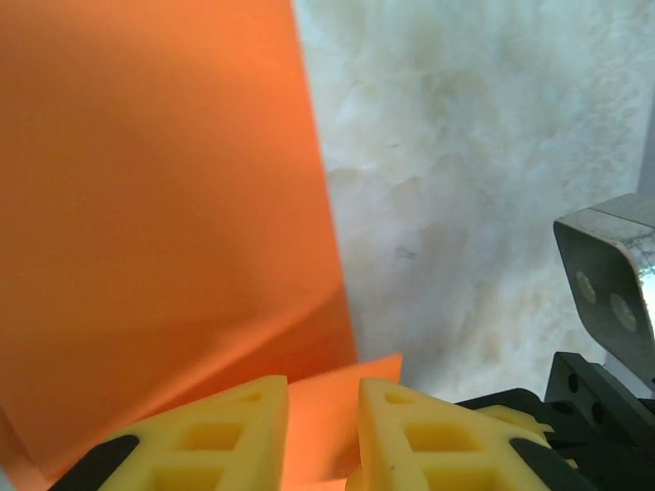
1. the orange paper at 171,271 less than 4 in from the end effector fingertips
(A) Yes (B) No
(A)
